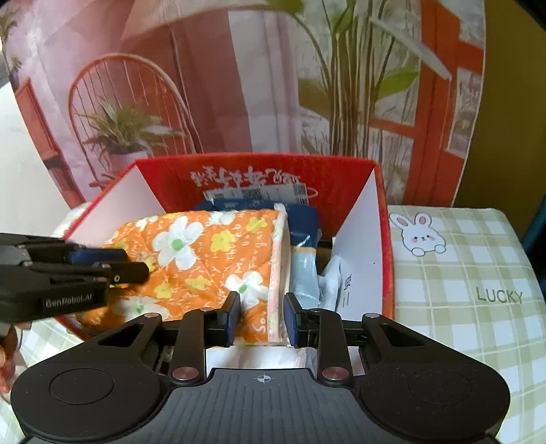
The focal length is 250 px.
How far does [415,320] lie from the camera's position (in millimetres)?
231

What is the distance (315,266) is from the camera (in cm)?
22.0

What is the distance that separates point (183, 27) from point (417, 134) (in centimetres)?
42.3

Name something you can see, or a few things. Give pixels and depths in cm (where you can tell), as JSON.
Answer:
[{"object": "red box", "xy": [384, 239], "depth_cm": 16.1}, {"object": "red chair", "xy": [137, 102], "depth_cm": 43.4}, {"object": "white crumpled bag", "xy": [329, 283], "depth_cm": 21.1}, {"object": "cloth", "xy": [205, 260]}]

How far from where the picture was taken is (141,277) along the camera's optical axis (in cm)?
17.2

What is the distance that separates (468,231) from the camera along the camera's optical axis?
0.301 m

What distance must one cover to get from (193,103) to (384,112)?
0.332m

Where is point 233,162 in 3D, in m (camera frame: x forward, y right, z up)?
(0.271, -0.030, 0.083)

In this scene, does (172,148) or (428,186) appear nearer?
(428,186)

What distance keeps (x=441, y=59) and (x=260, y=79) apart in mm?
289

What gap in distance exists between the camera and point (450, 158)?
0.325 m

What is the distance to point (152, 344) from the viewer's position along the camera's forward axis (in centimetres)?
7.0

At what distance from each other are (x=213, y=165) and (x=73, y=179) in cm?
73.7

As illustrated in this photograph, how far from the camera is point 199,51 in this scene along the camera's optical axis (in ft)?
1.088

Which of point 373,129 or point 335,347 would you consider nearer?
point 335,347

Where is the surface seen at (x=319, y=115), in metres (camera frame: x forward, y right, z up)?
(0.367, 0.096, 0.197)

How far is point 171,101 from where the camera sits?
41.7cm

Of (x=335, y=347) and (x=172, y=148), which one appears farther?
(x=172, y=148)
